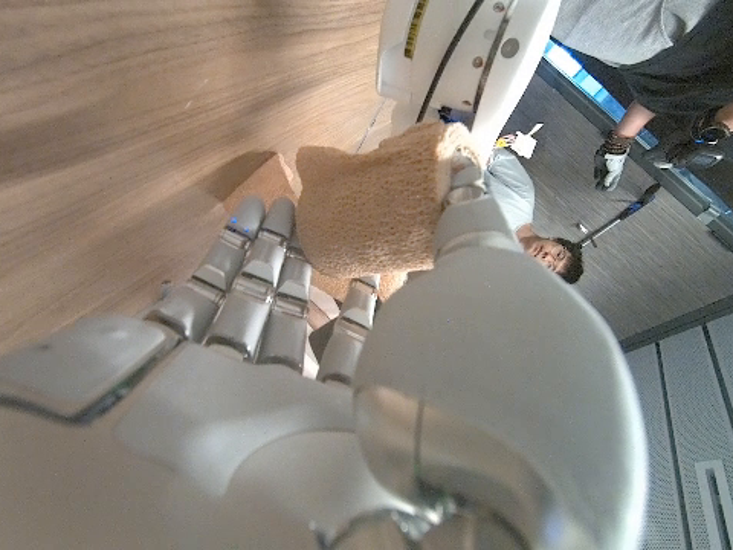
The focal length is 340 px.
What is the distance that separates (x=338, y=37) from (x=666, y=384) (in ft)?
7.100

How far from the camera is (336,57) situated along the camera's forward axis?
13.87 inches

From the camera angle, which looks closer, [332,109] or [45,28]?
[45,28]

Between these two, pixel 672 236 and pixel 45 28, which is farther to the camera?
pixel 672 236

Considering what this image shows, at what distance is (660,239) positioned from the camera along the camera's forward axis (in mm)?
1731

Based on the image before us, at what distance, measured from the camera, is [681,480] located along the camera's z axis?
5.039 feet

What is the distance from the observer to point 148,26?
161 mm

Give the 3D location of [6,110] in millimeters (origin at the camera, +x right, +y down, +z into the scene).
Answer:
(-152, -64, 128)

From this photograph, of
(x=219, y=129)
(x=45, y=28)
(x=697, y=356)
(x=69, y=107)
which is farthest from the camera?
(x=697, y=356)

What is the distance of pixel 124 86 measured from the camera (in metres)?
0.168

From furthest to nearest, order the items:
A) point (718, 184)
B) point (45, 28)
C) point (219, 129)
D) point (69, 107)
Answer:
point (718, 184)
point (219, 129)
point (69, 107)
point (45, 28)

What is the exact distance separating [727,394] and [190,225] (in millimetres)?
2142

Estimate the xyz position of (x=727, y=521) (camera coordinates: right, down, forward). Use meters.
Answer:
(1.291, 0.829, 1.379)

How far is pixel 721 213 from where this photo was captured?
1.588m

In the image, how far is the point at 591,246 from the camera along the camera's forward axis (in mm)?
1877

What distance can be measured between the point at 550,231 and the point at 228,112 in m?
1.998

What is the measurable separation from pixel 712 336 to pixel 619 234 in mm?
586

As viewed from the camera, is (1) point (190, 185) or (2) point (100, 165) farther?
(1) point (190, 185)

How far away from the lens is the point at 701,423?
5.246 feet

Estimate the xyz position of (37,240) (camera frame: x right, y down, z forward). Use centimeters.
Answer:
(-19.6, -1.9, 18.0)

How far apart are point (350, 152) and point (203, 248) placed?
1.180 ft

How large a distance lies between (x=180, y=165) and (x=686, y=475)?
6.885ft

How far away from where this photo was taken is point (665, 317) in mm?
1900
